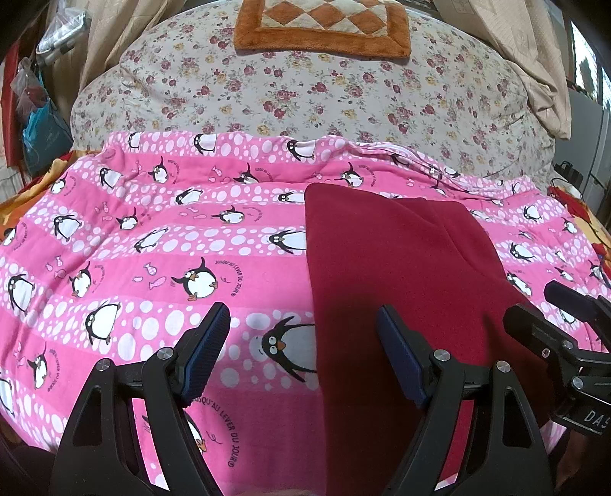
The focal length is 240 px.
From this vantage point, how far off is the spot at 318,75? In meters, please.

0.390 meters

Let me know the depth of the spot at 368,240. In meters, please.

0.178 meters

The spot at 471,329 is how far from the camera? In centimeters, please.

11.6 centimeters

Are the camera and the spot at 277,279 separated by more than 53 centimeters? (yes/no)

no

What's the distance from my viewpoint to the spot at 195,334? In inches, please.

3.5 inches

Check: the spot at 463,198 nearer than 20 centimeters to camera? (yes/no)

no

